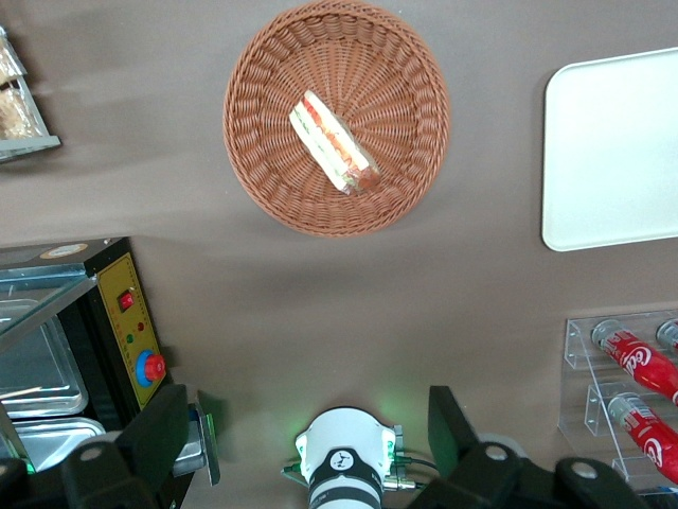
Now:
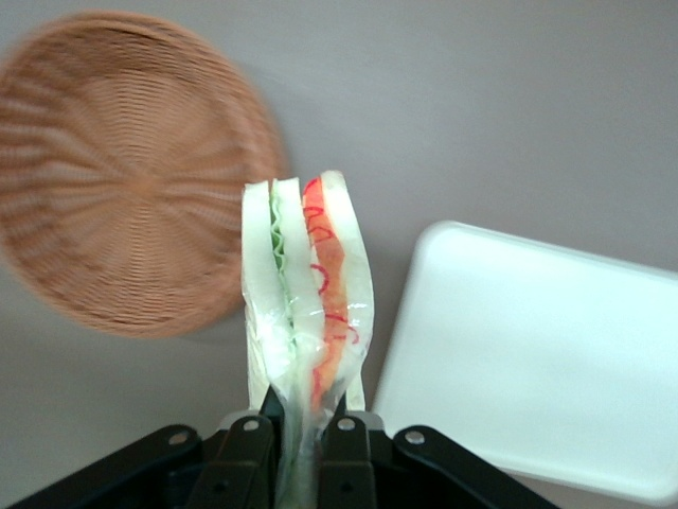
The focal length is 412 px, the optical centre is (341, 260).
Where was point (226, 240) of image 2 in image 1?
[404, 144]
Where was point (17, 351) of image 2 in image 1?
[278, 280]
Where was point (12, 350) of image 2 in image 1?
[274, 280]
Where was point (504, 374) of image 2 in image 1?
[637, 171]
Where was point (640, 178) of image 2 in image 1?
out of view
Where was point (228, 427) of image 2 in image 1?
on the gripper
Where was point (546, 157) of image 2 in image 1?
out of view
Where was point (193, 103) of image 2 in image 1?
[354, 51]
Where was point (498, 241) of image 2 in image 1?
[608, 67]
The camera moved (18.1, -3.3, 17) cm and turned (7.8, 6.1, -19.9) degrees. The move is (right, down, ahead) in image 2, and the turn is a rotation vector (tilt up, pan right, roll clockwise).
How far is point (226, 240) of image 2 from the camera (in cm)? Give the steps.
Same point in image 1: (404, 144)
Lens distortion: small
Corrected for the turn = (404, 144) rotated by (-7.8, -6.1, 19.9) degrees = (384, 222)
Shift in x = 384 - 226 = 158 px
Pixels from centre = 384 - 341 = 43 px
Depth = (focal length × move right - pixels from centre × move ahead) / shift = (412 × 18.1 - 43 × 17) / 158 = (7457.2 - 731) / 158 = 6726.2 / 158 = 42.6 cm
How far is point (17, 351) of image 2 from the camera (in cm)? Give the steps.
Same point in image 1: (278, 280)
Lens distortion: small
Corrected for the turn = (278, 280) rotated by (-7.8, -6.1, 19.9) degrees = (219, 306)
Shift in x = 219 - 17 = 202 px
Pixels from centre = 219 - 341 = -122 px
Depth = (focal length × move right - pixels from centre × move ahead) / shift = (412 × 18.1 - (-122) × 17) / 202 = (7457.2 - (-2074)) / 202 = 9531.2 / 202 = 47.2 cm
